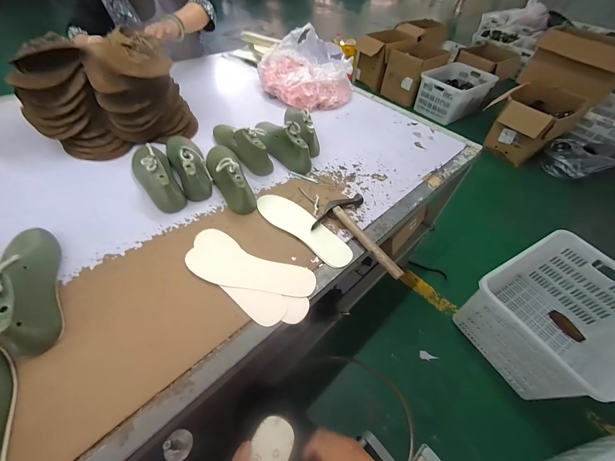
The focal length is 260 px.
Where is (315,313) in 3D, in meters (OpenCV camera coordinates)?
(0.026, 0.268, 0.837)

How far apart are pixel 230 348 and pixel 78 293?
0.30m

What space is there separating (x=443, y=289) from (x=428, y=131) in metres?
0.86

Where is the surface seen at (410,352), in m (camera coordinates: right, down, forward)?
(0.443, 0.522, 1.120)

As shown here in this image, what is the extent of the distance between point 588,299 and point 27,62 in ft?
6.89

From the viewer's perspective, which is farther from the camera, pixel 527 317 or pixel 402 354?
pixel 527 317

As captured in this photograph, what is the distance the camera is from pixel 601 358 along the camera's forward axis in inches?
46.24

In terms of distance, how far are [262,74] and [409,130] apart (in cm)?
58.9

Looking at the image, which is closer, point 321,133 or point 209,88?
point 321,133

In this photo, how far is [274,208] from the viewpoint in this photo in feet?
2.05

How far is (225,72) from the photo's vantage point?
1.10 m

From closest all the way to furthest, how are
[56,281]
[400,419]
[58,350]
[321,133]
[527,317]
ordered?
[58,350] < [56,281] < [321,133] < [400,419] < [527,317]

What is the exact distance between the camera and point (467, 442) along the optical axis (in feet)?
3.02

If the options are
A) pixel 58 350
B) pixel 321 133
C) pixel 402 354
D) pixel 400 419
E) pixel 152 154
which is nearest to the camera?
pixel 58 350

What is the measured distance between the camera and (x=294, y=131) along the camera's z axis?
2.301 feet

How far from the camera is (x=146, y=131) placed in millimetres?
717

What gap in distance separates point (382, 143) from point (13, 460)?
0.98 meters

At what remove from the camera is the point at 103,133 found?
0.71m

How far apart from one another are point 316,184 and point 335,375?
2.578 ft

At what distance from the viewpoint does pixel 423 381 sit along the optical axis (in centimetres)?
104.6

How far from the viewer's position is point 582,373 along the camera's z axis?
46.68 inches

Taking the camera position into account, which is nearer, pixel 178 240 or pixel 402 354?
pixel 178 240

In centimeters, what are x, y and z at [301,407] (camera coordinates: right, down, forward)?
(-1.5, 43.4, 64.1)
